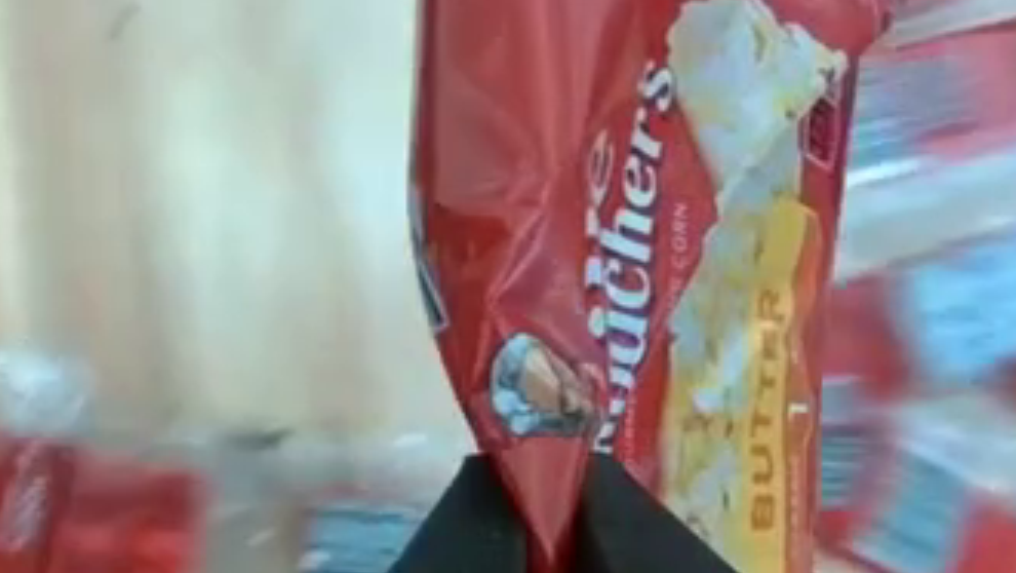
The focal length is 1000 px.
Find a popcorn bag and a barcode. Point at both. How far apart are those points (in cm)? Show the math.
Popcorn bag: pixel (571, 238), depth ≈ 9.7 cm
Barcode: pixel (912, 537), depth ≈ 27.6 cm
Difference across the image ≈ 14.1 cm
Depth difference = 27.6 - 9.7 = 17.9 cm
Straight-line distance = sqrt(difference across the image^2 + depth difference^2) = sqrt(14.1^2 + 17.9^2) = 22.8 cm
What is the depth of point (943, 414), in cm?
28.3
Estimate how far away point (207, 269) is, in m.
0.25
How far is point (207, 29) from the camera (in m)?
0.26
